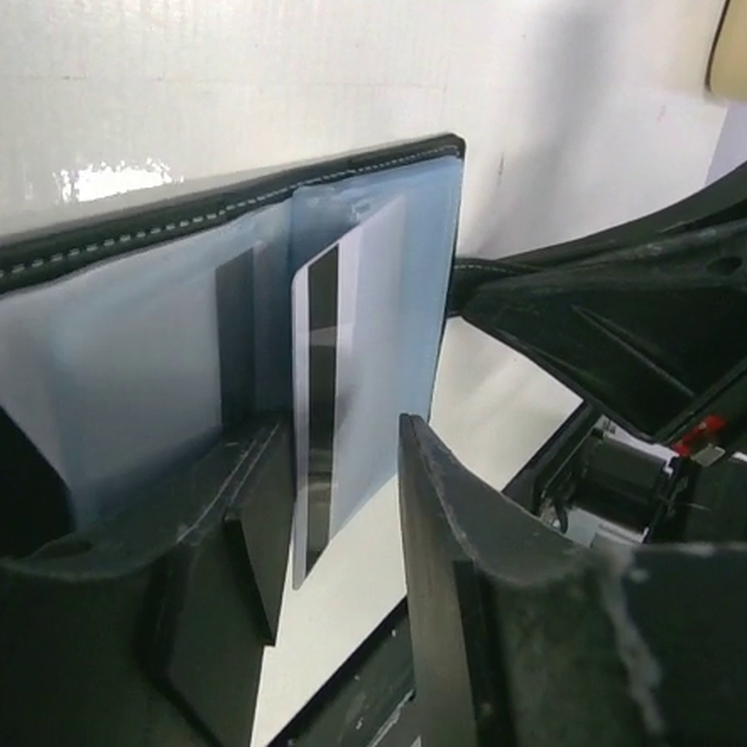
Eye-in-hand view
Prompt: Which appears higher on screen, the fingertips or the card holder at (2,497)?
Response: The fingertips.

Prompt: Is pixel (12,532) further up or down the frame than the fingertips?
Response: Down.

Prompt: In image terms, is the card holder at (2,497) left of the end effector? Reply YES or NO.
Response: YES.

